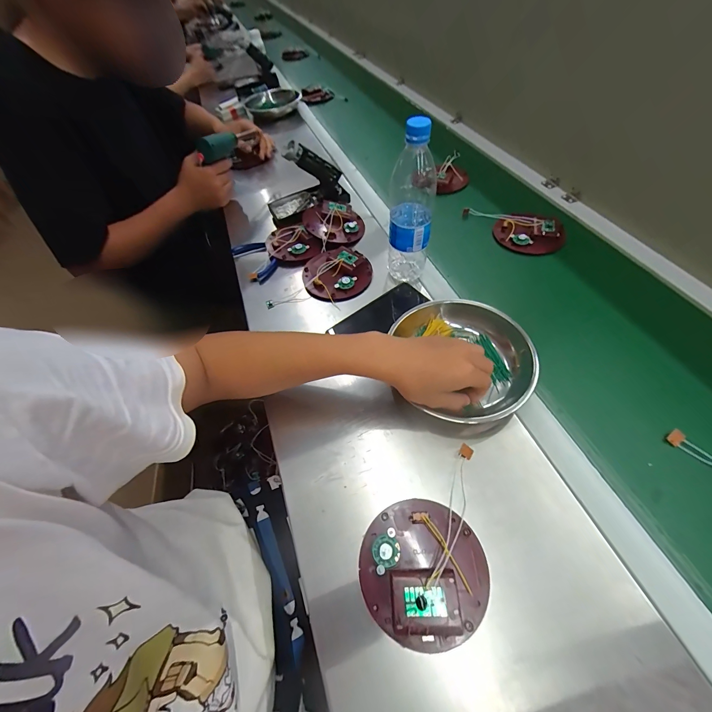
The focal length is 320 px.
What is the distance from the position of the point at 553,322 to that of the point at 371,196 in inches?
22.42

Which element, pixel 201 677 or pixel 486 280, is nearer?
pixel 201 677

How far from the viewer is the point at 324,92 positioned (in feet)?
3.564

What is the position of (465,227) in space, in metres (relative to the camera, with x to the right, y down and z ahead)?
(0.221, -0.259, 0.647)

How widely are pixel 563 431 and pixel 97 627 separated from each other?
458 millimetres

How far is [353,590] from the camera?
24.67 inches

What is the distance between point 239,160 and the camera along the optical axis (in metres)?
0.872

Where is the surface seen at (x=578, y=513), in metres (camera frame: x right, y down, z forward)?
(0.229, 0.162, 0.329)

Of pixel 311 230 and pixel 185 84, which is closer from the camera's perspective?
pixel 311 230

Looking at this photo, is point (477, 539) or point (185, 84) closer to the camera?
point (477, 539)

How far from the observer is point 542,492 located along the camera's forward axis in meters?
0.344

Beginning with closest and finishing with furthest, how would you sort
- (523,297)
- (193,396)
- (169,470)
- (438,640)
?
(438,640), (193,396), (523,297), (169,470)

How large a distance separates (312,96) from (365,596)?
4.496 ft

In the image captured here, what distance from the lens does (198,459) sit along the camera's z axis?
1030 millimetres

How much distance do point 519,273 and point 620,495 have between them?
15.04 inches

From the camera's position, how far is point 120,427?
0.230m

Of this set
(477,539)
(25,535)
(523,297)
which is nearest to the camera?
(25,535)

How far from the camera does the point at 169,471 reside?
1024mm

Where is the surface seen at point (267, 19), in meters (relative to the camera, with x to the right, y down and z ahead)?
(-0.518, -1.957, 1.861)

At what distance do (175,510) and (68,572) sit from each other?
0.267 m

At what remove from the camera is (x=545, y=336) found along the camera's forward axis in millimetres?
578

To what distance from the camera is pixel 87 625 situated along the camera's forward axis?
0.199 meters

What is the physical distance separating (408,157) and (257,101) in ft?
3.247
